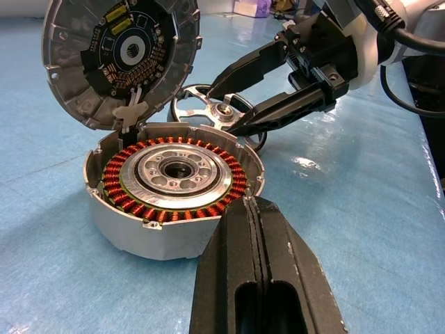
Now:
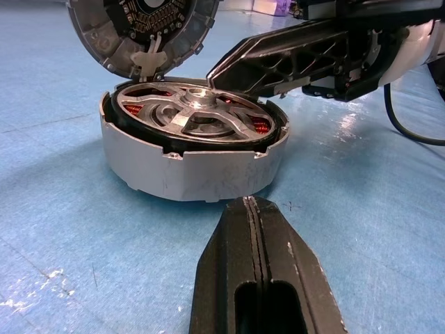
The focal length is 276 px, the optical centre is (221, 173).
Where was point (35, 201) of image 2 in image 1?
[26, 266]
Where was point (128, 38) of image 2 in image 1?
[109, 97]
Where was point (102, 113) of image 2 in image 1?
[86, 180]
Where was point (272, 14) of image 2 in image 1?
[253, 16]
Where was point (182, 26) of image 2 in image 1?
[161, 75]
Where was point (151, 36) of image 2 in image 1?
[132, 89]
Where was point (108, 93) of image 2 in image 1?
[91, 152]
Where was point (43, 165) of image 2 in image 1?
[31, 224]
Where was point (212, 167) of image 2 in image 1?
[190, 231]
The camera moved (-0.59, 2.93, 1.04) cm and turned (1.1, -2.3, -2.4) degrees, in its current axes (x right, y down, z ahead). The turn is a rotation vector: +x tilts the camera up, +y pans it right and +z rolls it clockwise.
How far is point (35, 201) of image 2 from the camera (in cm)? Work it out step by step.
In image 1: (26, 266)
Lens distortion: small
Without the rotation = (26, 266) rotated by (-1.1, 2.3, 2.4) degrees = (37, 261)
Parallax in y = 261 - 201 = 60 px
Pixels from centre = 261 - 173 = 88 px
Depth = (focal length × move down - pixels from centre × move ahead) / parallax = (276 × 2.93 - 88 × 1.04) / 60 = (808.68 - 91.52) / 60 = 717.16 / 60 = 12.0 cm
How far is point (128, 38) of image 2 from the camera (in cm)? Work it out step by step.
In image 1: (109, 97)
Lens distortion: small
Without the rotation = (109, 97) rotated by (-1.1, 2.3, 2.4) degrees = (125, 99)
Parallax in y = 99 - 38 = 61 px
Pixels from centre = 99 - 173 = -74 px
Depth = (focal length × move down - pixels from centre × move ahead) / parallax = (276 × 2.93 - (-74) × 1.04) / 61 = (808.68 - (-76.96)) / 61 = 885.64 / 61 = 14.5 cm
